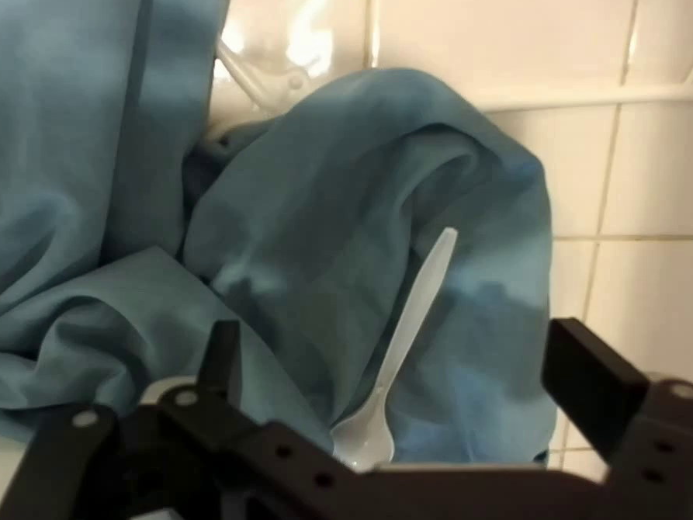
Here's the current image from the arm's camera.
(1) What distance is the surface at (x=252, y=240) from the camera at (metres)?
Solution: 0.208 m
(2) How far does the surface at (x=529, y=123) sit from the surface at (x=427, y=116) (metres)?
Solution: 0.066 m
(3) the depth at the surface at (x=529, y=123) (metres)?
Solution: 0.257 m
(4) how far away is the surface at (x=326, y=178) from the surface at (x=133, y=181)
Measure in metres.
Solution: 0.070 m
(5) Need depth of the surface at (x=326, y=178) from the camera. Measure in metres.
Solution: 0.216 m
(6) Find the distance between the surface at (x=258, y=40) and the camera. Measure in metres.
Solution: 0.224 m
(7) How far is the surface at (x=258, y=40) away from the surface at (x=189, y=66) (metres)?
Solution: 0.036 m
